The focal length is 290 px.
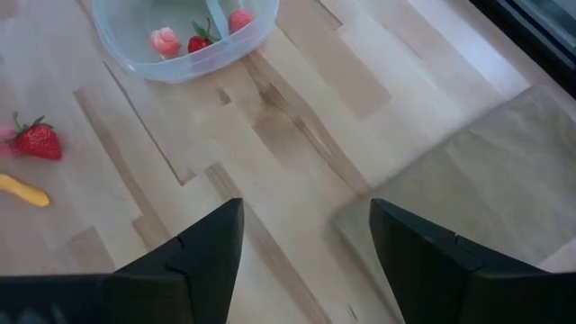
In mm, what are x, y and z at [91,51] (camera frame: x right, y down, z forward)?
(-216, -123, 321)

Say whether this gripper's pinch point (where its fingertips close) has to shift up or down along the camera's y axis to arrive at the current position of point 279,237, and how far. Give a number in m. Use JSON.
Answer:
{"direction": "down", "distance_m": 0.049}

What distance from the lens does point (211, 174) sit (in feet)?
0.928

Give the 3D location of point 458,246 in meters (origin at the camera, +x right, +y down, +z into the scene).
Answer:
(0.041, 0.020, 0.069)

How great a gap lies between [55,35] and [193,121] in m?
0.198

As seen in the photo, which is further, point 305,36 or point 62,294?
point 305,36

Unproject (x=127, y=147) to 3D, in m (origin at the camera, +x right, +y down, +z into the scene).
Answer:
(-0.160, -0.016, 0.292)

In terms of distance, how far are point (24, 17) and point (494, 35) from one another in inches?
20.67

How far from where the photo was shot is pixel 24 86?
313 millimetres

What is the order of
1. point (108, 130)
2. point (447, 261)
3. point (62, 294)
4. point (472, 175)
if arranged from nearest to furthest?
point (62, 294) → point (447, 261) → point (472, 175) → point (108, 130)

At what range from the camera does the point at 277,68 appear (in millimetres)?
307

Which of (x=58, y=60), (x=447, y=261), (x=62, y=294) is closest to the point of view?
(x=62, y=294)

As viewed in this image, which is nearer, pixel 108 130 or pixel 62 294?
pixel 62 294

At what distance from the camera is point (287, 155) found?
0.935 ft

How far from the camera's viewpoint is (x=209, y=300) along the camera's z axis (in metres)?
0.069

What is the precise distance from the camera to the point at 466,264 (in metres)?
0.061

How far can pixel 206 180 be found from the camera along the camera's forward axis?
11.08 inches

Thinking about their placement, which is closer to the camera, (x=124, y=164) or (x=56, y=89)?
(x=124, y=164)

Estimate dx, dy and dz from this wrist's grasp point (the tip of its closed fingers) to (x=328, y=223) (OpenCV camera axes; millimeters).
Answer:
(27, 37, 159)

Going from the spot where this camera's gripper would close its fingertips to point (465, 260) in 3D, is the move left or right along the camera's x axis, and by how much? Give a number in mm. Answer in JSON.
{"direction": "right", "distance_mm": 28}

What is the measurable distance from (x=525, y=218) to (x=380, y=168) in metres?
0.133

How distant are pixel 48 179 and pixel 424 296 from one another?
1.133 feet

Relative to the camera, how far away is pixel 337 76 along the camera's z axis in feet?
0.994

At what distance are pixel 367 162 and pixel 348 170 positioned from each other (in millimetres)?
20

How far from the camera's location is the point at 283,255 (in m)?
0.262

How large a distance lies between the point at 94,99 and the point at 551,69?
18.60 inches

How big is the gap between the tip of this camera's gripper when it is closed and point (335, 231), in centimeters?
16.6
